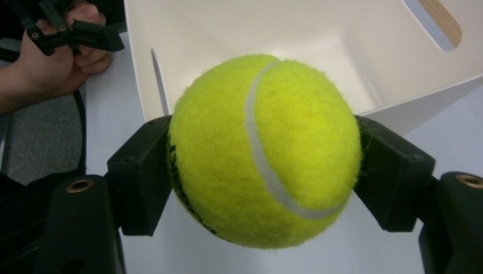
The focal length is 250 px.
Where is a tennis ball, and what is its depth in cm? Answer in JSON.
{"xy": [263, 142], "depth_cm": 6.5}
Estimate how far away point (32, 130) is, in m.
1.086
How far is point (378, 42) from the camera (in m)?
0.292
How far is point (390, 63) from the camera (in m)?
0.283
